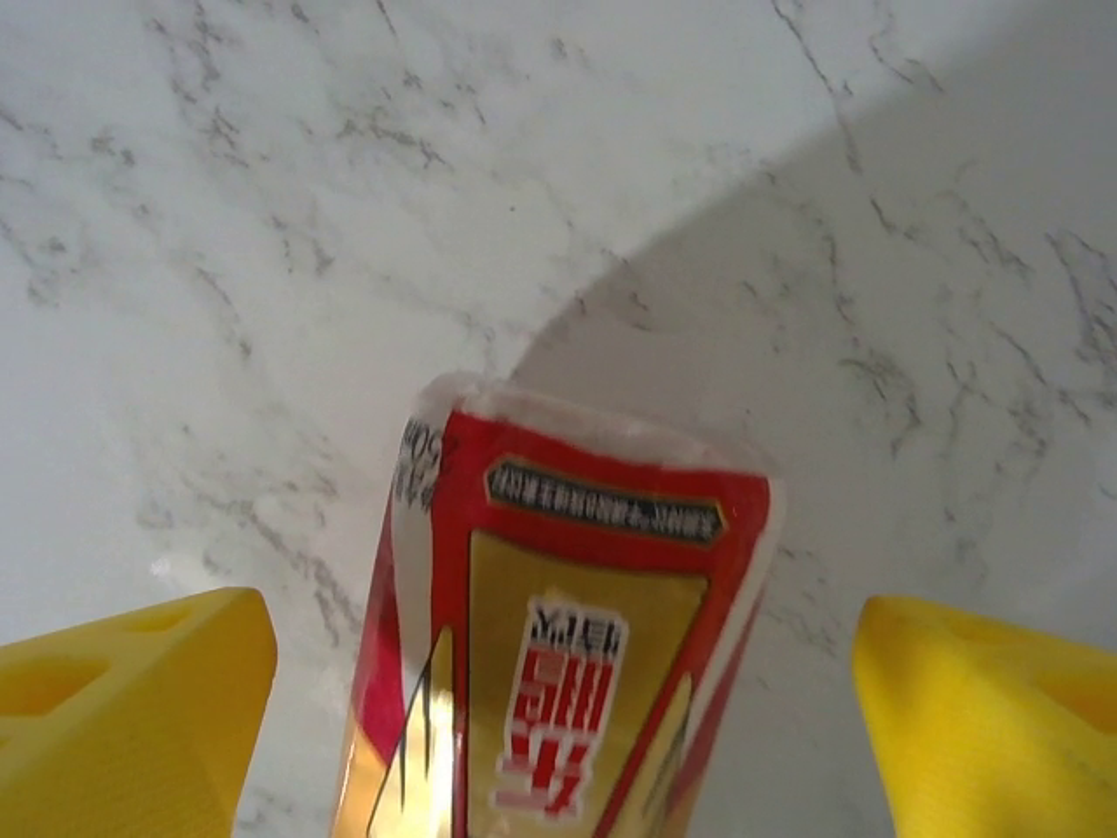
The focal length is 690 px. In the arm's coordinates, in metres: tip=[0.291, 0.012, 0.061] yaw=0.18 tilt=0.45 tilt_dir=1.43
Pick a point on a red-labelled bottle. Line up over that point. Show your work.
Red-labelled bottle: at (559, 646)
Going straight down, the gripper lands at: (563, 629)
Offset right in the image ≈ -0.002 m
Offset up in the image ≈ 0.001 m
Image right, in the arm's axes = (cos(yaw), sin(yaw)) = (cos(0.18), sin(0.18)) = (0.984, 0.179)
Image up, in the arm's axes = (-sin(yaw), cos(yaw)) = (-0.179, 0.984)
Move = offset right · image right + offset up · image up = -0.002 · (0.984, 0.179) + 0.001 · (-0.179, 0.984) = (-0.002, 0.001) m
Target = tip + move = (0.291, 0.012) + (-0.002, 0.001) = (0.289, 0.013) m
Distance to move = √((-0.002)² + 0.001²) = 0.002 m
Lined up before the move (within 0.02 m)? 0.002 < 0.02, so yes
